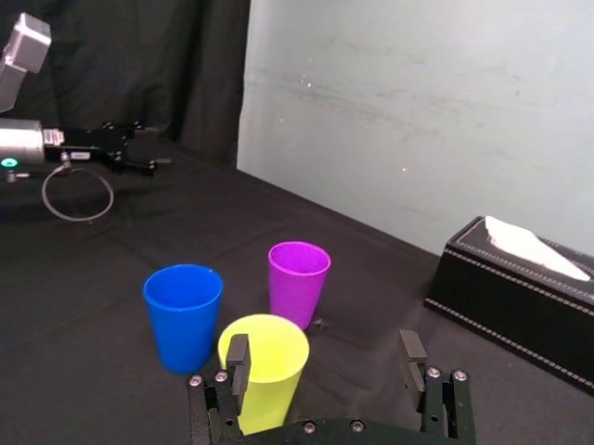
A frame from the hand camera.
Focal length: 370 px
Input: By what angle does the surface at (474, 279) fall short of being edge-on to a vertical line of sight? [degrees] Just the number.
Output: 1
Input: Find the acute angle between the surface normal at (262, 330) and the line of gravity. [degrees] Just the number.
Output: 76
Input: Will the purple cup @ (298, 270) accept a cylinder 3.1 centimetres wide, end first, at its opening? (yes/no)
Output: yes
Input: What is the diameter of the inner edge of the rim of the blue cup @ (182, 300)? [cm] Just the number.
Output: 6.1
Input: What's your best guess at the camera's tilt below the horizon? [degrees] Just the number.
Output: 26
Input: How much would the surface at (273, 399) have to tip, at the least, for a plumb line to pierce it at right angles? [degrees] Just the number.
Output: 82
